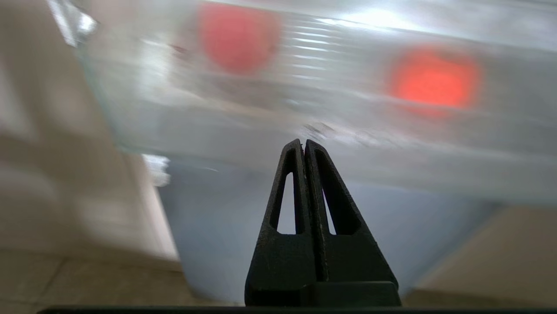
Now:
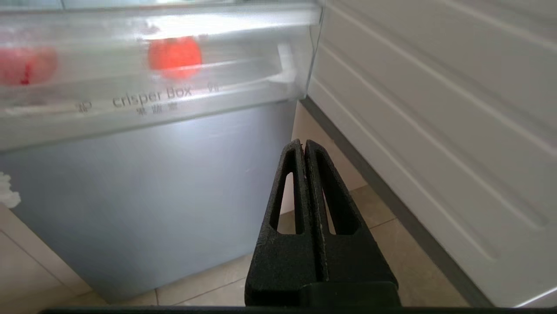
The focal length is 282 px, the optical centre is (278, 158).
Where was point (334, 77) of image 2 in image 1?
out of view
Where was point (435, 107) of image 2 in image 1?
out of view
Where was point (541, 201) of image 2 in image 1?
out of view
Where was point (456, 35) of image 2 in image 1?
out of view
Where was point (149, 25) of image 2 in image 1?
out of view
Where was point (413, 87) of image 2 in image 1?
out of view
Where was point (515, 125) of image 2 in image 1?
out of view
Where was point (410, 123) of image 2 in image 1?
out of view
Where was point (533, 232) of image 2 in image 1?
out of view
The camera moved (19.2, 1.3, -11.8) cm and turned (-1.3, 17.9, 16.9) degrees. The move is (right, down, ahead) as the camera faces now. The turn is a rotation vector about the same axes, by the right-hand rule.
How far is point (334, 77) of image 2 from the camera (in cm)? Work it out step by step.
Match in image 1: out of view, so can't triangulate
Depth ≈ 37.4 cm
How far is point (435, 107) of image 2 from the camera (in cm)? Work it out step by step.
Match in image 1: out of view, so can't triangulate
Depth ≈ 25.3 cm
